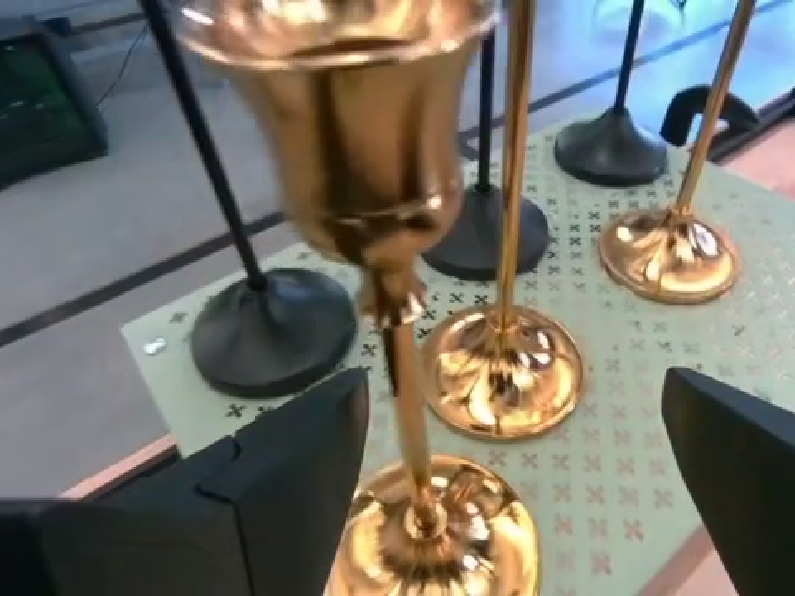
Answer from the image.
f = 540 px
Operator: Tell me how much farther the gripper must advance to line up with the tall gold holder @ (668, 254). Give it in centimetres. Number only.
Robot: 16.1
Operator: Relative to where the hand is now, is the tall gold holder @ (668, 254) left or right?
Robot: right
